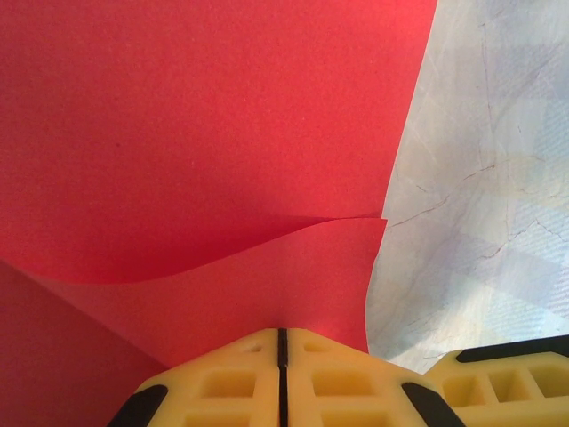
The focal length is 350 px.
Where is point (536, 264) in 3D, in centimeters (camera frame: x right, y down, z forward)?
(16.9, 3.3, 22.7)

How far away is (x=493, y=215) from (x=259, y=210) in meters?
0.133

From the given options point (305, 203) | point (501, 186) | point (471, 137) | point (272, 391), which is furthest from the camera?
point (501, 186)

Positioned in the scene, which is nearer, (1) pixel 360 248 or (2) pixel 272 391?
(2) pixel 272 391

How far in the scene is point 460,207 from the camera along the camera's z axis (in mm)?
138

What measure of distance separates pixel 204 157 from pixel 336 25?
42 millimetres

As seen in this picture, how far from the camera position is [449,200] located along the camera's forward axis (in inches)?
5.15

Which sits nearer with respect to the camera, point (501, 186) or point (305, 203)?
point (305, 203)

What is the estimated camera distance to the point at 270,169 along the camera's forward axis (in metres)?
0.077

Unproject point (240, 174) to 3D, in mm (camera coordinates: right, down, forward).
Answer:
(-8, -8, 73)

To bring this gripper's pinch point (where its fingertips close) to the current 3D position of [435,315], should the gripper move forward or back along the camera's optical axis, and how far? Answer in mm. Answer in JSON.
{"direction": "forward", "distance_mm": 59}

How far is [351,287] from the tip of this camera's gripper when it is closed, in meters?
0.029

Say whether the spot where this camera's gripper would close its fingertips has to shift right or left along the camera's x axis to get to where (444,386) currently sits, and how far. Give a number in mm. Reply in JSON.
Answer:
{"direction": "right", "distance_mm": 48}

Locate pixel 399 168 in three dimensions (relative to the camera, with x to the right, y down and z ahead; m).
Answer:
(0.037, -0.014, 0.106)

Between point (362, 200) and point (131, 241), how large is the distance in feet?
0.206

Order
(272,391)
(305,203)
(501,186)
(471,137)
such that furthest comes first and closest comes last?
(501,186) > (471,137) > (305,203) > (272,391)

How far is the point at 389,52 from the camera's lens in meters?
0.090

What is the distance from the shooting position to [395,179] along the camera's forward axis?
0.106 m

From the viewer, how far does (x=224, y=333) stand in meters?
0.082

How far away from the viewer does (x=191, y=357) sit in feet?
0.252

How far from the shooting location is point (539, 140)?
0.169m

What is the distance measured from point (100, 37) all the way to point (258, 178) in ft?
0.124

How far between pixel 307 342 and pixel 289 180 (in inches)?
1.48

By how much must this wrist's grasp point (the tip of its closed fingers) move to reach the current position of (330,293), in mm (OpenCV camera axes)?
(14, -12, 9)

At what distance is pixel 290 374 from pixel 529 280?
230 mm

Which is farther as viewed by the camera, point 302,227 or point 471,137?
point 471,137

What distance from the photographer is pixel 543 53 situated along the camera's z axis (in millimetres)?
145
